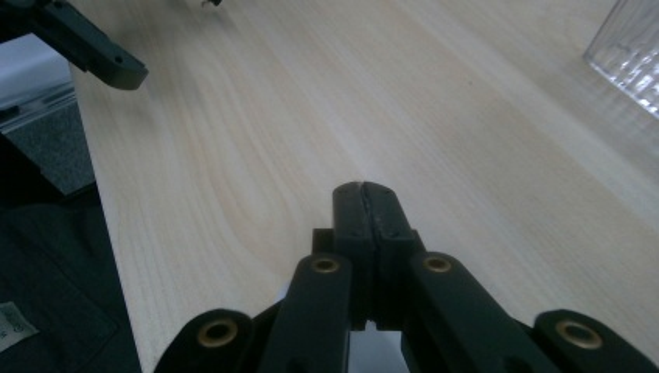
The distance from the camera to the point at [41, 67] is 115 centimetres.
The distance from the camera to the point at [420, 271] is 7 centimetres.
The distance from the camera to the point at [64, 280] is 22 centimetres.
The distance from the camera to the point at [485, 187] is 14 centimetres.
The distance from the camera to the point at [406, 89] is 17 centimetres.
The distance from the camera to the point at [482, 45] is 18 centimetres.
